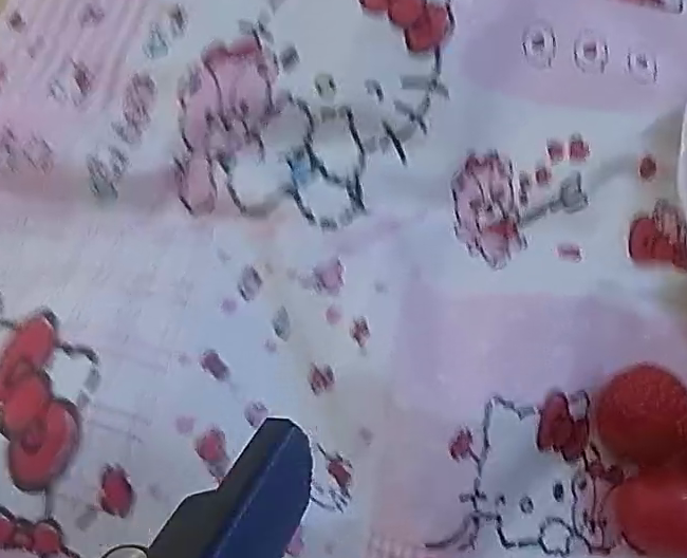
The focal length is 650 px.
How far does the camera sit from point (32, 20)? 10.2 inches
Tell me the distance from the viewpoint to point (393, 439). 7.3 inches
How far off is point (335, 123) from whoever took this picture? 9.5 inches
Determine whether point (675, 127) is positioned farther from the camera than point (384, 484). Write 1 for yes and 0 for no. 1
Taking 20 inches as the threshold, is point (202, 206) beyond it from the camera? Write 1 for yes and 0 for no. 0
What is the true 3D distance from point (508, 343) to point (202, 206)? 4.5 inches
